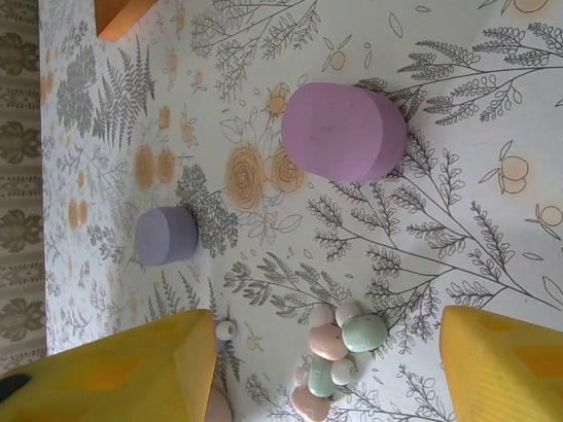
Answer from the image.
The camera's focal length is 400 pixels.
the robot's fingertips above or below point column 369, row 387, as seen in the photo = Above.
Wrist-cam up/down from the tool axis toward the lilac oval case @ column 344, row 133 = Up.
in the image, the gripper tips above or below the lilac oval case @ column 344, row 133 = Below.
